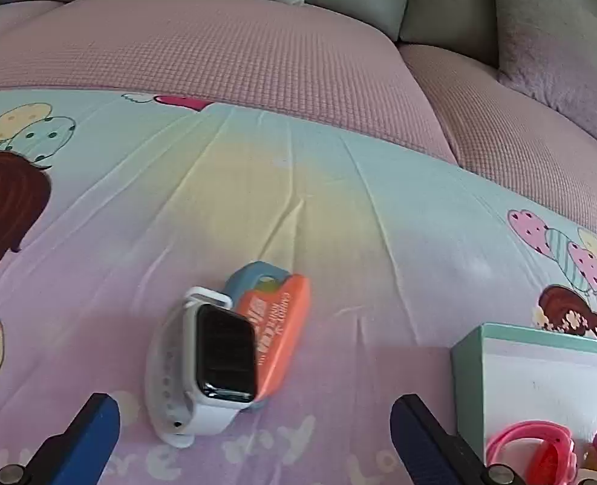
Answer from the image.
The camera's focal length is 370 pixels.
Input: what's the real distance point x=153, y=314 to point x=208, y=6
Output: about 54.4 cm
Input: what's the real distance point x=354, y=356 to point x=20, y=190
Output: about 23.3 cm
Input: what's the real distance point x=421, y=446 to point x=87, y=135
Output: about 28.6 cm
Input: From where the camera stands, is point x=421, y=446 or point x=87, y=135 closer?
Output: point x=421, y=446
Input: depth from camera for point x=354, y=356
Output: about 18.3 cm
Input: Is point x=105, y=142 more distant from the camera than 30 cm?
Output: no
Input: How far does the camera sit from point x=20, y=190?
Output: about 19.6 cm
Input: What depth would a depth sensor at the camera report for point x=208, y=6?
Output: about 50.6 cm
